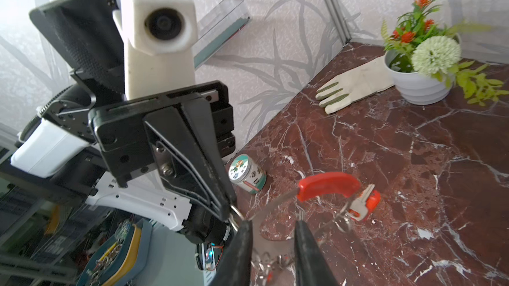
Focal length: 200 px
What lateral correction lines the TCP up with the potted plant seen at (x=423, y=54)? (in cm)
right by 27.0 cm

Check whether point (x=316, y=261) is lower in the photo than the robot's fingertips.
yes

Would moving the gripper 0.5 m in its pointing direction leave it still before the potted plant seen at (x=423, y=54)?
no

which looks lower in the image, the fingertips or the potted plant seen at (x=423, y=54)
the fingertips

